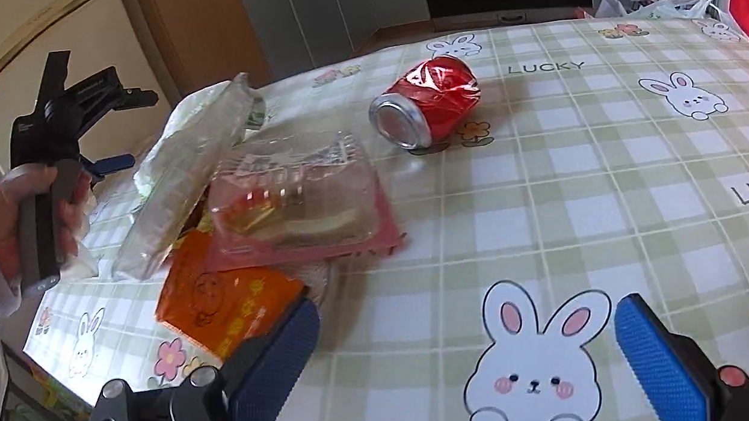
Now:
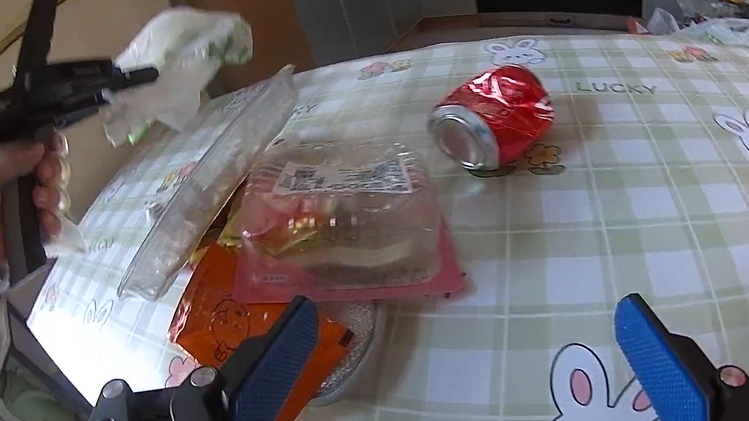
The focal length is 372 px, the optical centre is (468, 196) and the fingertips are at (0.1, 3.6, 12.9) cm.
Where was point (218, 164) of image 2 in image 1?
[189, 159]
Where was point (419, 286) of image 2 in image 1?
[363, 243]
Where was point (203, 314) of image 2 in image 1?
[184, 291]
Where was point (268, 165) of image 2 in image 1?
[231, 157]
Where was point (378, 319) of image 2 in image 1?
[332, 277]
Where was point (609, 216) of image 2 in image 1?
[532, 174]
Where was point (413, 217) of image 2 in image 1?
[351, 184]
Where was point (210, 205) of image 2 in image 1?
[185, 194]
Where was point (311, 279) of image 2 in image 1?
[272, 246]
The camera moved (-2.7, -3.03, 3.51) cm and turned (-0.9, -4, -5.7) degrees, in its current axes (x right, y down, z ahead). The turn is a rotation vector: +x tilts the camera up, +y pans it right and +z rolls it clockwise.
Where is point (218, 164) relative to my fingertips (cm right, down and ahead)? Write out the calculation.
Match in image 1: (189, 159)
Lens distortion: too large to triangulate
Depth ≈ 18.6 cm
Right of the camera ≈ -15.1 cm
Down from the camera ≈ -1.9 cm
From the fingertips = (right, down, depth) − fingertips = (-15.1, -1.9, 18.6) − (0.1, 3.6, 12.9) = (-15.2, -5.5, 5.7) cm
Would closing now pinch that exact spot? no
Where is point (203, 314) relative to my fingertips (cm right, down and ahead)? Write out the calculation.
Match in image 1: (184, 291)
Lens distortion: too large to triangulate
Depth ≈ 18.1 cm
Right of the camera ≈ -16.8 cm
Down from the camera ≈ 7.5 cm
From the fingertips = (right, down, depth) − fingertips = (-16.8, 7.5, 18.1) − (0.1, 3.6, 12.9) = (-16.9, 3.9, 5.2) cm
Would closing now pinch that exact spot? no
